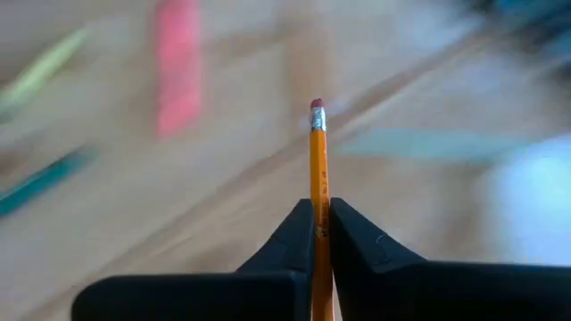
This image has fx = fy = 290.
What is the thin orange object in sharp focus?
It is a pencil with an eraser on its end.
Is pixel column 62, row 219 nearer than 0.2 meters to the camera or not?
yes
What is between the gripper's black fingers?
A pencil.
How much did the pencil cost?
Can't tell from the photo.
